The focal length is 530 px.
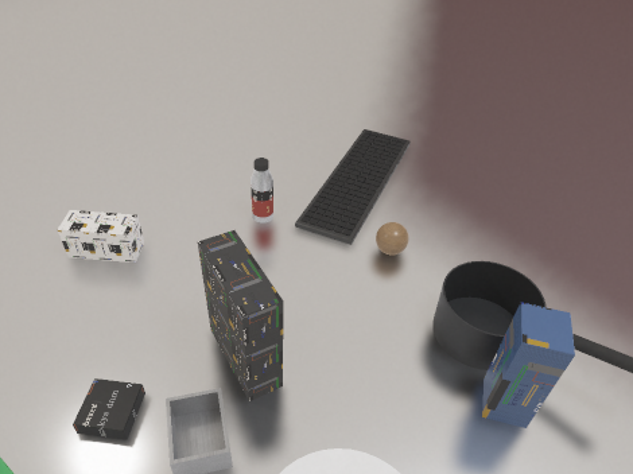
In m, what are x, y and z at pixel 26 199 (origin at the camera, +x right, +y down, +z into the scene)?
(-0.637, -0.080, 1.154)

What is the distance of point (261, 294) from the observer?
0.700 m

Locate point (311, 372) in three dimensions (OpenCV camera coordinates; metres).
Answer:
(-0.008, 0.224, 0.856)

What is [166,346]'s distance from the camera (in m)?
0.880

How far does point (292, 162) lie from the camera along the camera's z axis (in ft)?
4.305

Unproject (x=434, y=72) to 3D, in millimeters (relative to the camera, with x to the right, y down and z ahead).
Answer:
(380, -532, 1736)

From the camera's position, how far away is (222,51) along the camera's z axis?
177.6 centimetres

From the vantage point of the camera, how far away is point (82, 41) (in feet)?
5.866

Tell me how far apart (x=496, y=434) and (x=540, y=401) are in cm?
9.0

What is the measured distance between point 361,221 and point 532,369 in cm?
51.4

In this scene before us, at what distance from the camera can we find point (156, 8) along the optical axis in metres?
2.036

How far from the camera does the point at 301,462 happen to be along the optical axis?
72.4 cm

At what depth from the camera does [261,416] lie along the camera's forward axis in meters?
0.791

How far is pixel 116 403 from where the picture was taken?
767 millimetres

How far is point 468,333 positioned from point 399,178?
1.762ft
